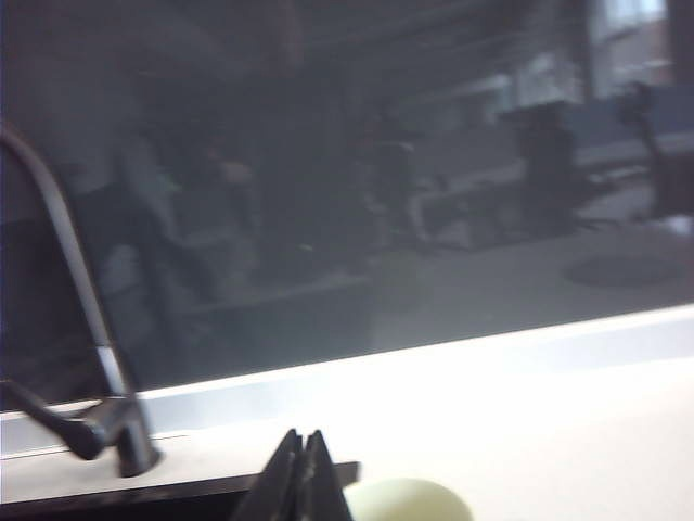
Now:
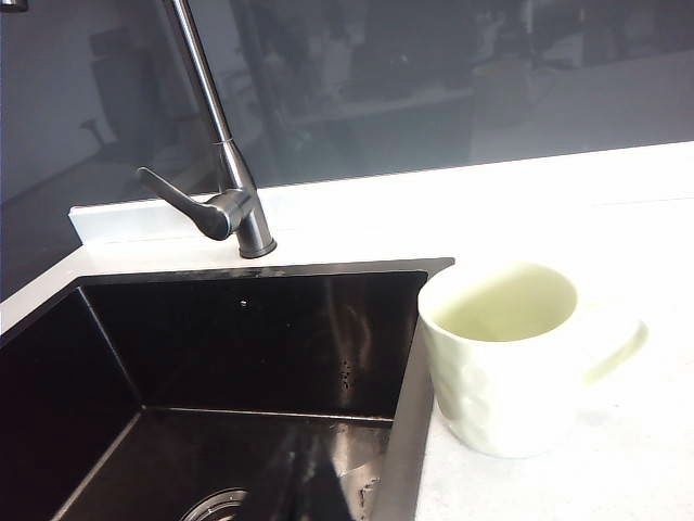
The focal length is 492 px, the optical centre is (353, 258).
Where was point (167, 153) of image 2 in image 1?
[38, 358]
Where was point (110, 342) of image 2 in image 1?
out of view
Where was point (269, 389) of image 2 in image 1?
out of view
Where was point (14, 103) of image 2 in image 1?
out of view
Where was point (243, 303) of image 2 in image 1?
out of view
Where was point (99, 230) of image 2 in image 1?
out of view
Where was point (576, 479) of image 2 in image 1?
out of view
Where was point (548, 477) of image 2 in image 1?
out of view
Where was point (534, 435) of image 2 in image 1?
out of view
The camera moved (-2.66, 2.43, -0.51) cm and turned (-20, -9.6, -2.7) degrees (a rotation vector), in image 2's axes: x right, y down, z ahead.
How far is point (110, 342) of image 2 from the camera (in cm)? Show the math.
Same point in image 1: out of view, so can't triangulate
Depth ≈ 64.6 cm
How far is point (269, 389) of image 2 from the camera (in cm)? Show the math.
Same point in image 1: out of view, so can't triangulate
Depth ≈ 61.0 cm
